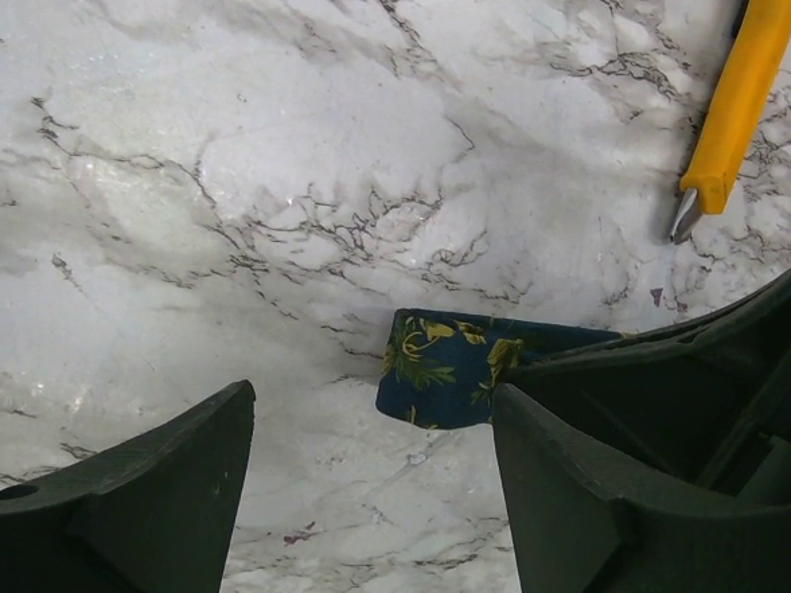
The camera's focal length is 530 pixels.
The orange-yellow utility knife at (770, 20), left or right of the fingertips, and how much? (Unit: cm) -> 17.2 cm right
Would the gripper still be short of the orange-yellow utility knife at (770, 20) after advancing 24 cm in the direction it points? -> No
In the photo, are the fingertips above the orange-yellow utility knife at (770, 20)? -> No
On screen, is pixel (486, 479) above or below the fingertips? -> Below
